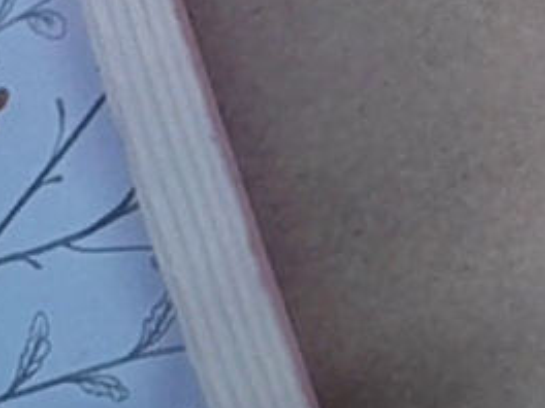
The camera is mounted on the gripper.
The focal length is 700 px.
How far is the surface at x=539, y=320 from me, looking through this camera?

9.9 centimeters

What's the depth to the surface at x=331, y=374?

10.6 centimeters

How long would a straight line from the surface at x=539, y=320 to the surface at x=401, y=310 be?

2.1 centimeters

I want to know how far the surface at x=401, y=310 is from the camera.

10.4 centimeters

